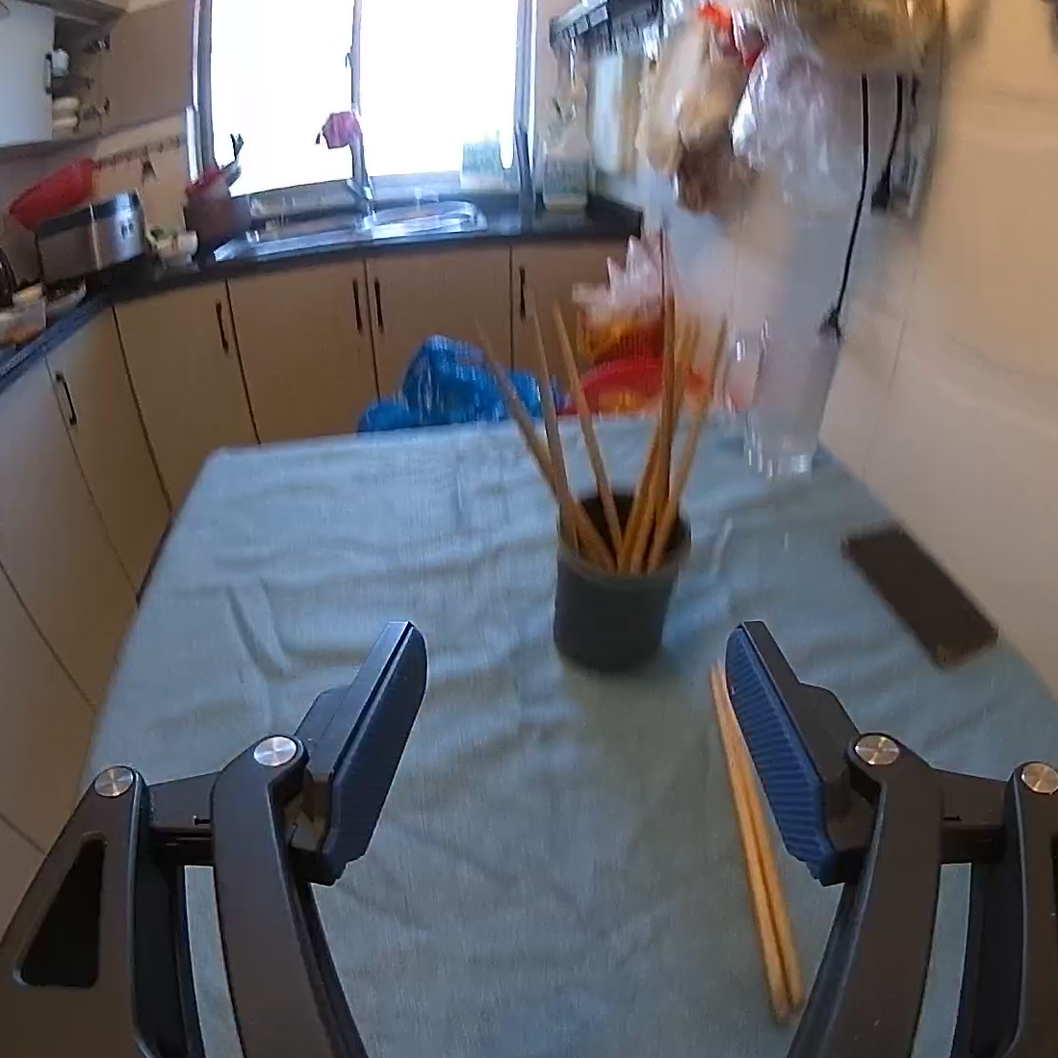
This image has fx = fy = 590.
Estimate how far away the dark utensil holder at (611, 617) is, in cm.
36.2
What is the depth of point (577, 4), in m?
1.476
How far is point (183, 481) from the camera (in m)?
1.463
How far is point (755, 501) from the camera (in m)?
0.560
